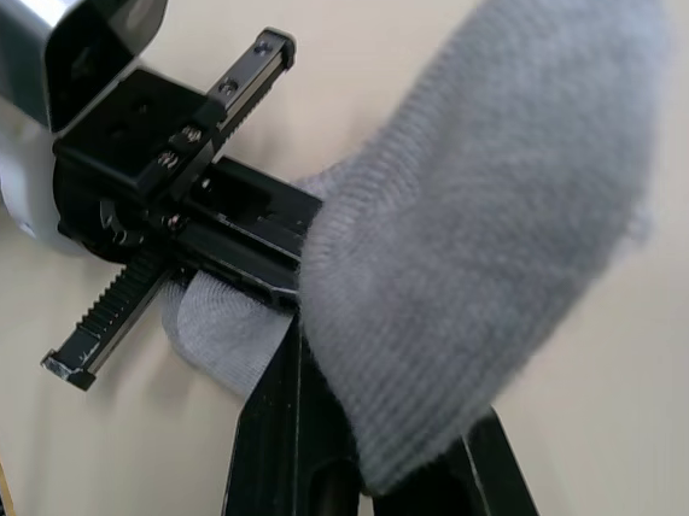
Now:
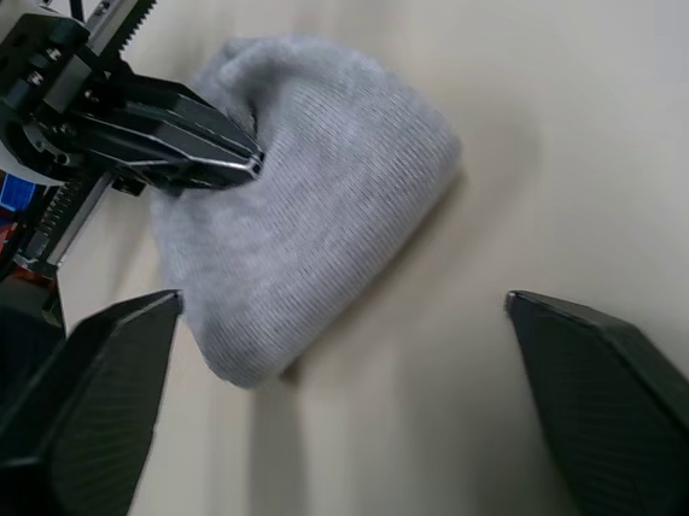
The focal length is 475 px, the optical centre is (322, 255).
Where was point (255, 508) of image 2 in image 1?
out of view
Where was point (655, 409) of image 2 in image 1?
on the gripper
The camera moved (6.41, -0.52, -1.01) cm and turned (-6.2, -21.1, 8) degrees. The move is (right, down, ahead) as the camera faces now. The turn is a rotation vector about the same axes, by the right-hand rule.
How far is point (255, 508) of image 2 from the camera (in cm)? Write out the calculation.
In image 1: out of view, so can't triangulate
Depth ~ 12.4 cm
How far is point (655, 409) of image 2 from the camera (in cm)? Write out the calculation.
In image 1: it moves with the camera, so can't triangulate
Depth ~ 6.0 cm
